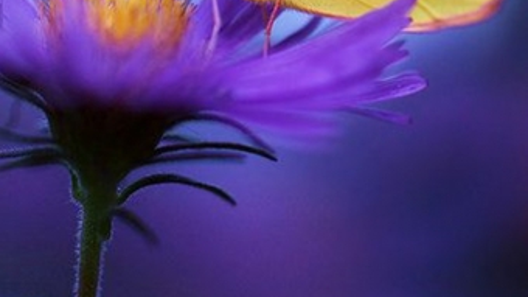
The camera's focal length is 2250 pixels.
The distance from the camera to the flower disc florets at 120,13 is 18.3 cm.
